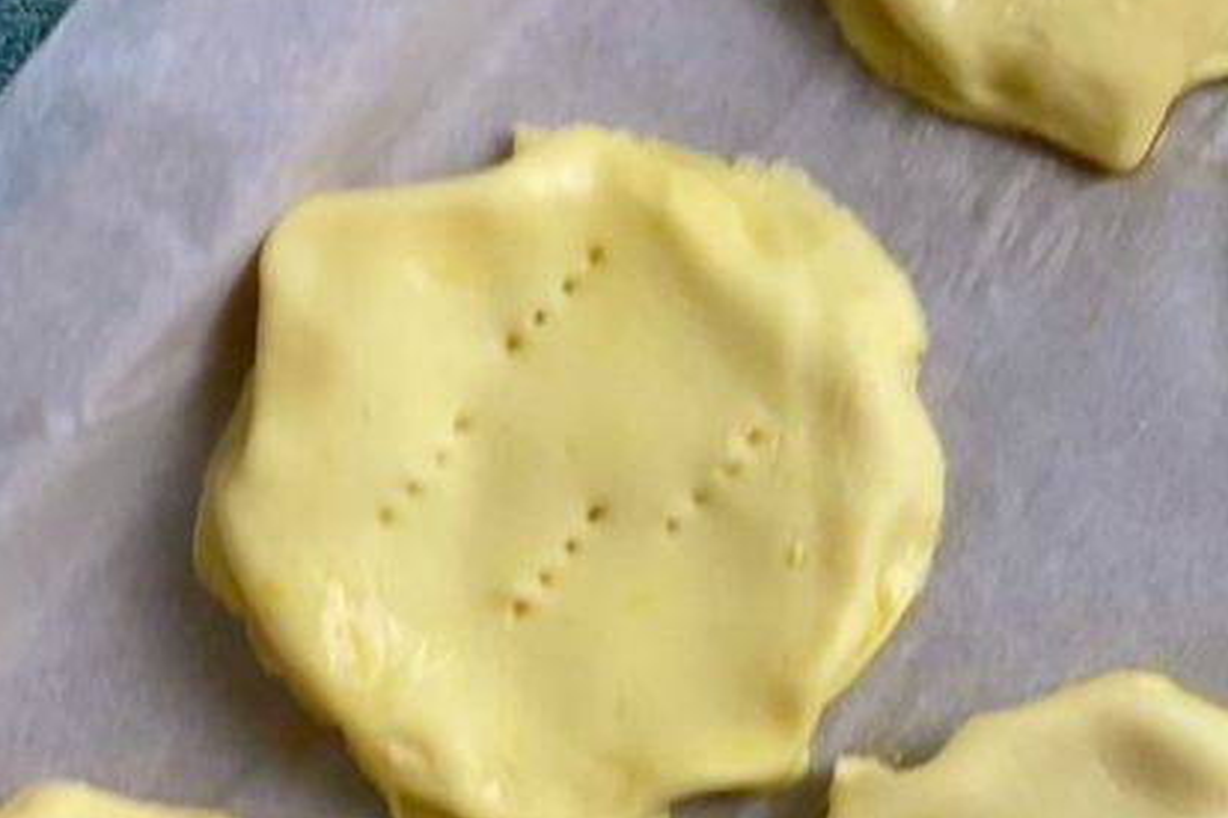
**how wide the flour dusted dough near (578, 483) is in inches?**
4 in

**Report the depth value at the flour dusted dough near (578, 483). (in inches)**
20 in

